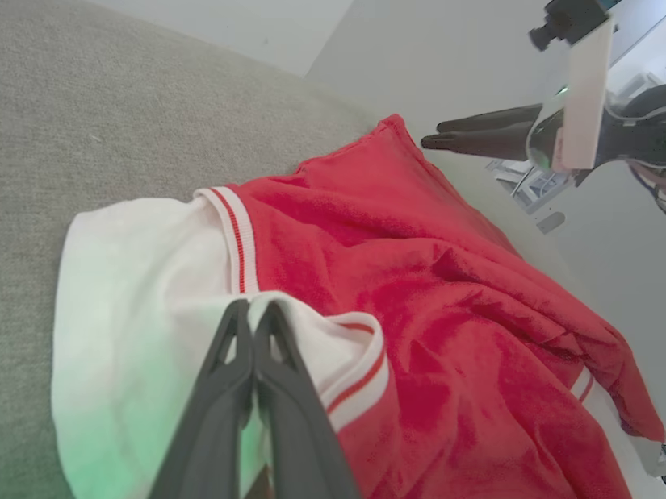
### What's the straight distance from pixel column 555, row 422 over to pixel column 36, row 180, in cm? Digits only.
27.7

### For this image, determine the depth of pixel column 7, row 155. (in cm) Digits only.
12.6

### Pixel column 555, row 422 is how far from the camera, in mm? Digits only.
236

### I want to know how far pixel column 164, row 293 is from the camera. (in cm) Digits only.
12.2

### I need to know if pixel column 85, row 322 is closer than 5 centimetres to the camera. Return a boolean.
false

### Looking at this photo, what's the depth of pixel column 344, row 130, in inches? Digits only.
12.6

